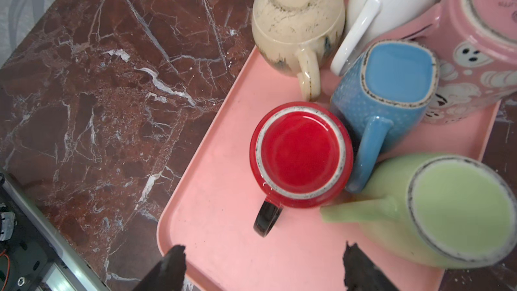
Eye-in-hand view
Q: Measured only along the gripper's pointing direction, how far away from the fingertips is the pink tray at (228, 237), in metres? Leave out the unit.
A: 0.109
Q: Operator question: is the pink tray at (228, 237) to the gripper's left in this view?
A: Yes
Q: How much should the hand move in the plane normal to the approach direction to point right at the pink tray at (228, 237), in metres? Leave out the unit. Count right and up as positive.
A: [-0.035, -0.124]
